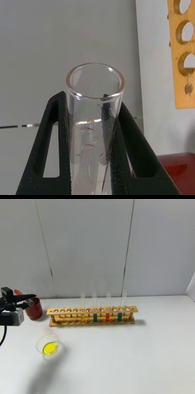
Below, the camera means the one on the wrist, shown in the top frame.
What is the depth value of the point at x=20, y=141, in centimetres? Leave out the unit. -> 37.9
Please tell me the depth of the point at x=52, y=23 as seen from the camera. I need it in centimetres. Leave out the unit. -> 41.2
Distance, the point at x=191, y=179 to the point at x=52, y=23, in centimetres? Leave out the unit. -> 30.6
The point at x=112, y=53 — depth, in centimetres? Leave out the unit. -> 45.8
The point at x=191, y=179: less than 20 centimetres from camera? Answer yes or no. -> No.
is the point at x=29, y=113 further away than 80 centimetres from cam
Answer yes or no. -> No.
